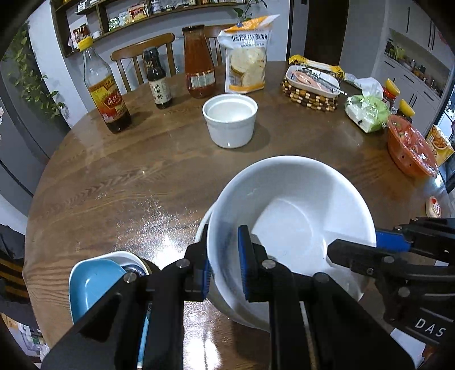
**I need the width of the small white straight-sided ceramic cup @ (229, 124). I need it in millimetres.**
78 millimetres.

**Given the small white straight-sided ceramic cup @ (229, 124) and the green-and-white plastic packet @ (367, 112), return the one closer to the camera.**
The small white straight-sided ceramic cup.

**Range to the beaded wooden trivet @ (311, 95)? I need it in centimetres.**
34.1 centimetres.

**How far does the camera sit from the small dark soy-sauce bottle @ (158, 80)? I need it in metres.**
0.311 metres.

